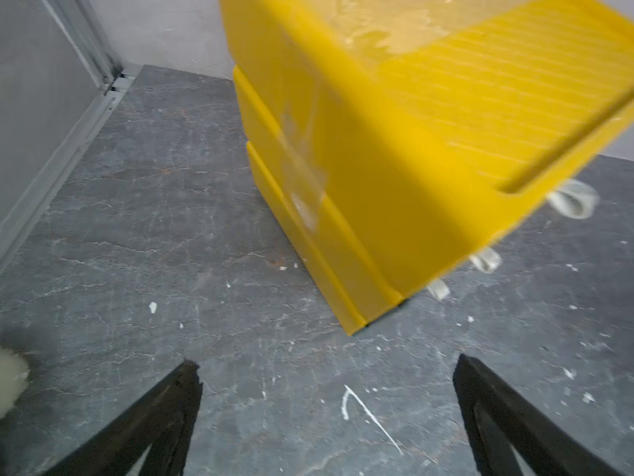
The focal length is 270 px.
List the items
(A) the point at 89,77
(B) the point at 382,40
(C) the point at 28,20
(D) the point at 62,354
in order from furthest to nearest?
1. (A) the point at 89,77
2. (C) the point at 28,20
3. (D) the point at 62,354
4. (B) the point at 382,40

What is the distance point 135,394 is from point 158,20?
43.2 cm

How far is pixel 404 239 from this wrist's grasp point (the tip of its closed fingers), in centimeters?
5.6

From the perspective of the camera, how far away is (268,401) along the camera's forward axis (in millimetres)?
247

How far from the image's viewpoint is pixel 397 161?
0.290 ft

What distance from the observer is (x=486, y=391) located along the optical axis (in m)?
0.078

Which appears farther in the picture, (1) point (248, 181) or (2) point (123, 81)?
(2) point (123, 81)

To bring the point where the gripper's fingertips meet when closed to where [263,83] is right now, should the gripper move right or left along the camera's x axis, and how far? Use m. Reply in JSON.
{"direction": "left", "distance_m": 0.037}

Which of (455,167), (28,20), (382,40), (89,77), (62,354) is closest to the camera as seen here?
(455,167)

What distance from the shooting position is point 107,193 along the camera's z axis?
1.047ft

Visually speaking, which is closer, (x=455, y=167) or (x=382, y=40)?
(x=455, y=167)

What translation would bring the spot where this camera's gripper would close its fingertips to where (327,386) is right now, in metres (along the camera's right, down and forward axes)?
(0.006, 0.083, 0.158)

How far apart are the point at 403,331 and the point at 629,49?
24.8 cm

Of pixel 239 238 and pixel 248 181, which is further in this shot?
pixel 248 181

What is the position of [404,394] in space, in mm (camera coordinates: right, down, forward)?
(84, 139, 256)

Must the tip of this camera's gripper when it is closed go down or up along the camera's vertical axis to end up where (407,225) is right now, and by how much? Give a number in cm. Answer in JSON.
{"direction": "up", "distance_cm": 5.2}

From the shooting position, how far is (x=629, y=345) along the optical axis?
29.1 centimetres

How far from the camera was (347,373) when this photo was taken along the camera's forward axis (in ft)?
0.852

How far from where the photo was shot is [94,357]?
0.252 m

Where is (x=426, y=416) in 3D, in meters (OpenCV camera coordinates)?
(0.103, 0.156, 0.250)

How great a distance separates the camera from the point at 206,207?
12.65 inches

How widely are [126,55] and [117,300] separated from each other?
36.8 centimetres

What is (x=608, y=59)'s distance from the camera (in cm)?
12.1

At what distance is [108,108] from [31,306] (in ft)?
0.839

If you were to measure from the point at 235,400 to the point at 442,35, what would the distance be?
0.938 ft

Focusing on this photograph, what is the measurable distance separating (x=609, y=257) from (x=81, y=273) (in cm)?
62.8

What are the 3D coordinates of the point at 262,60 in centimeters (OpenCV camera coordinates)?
(-3.0, -9.4, 14.8)
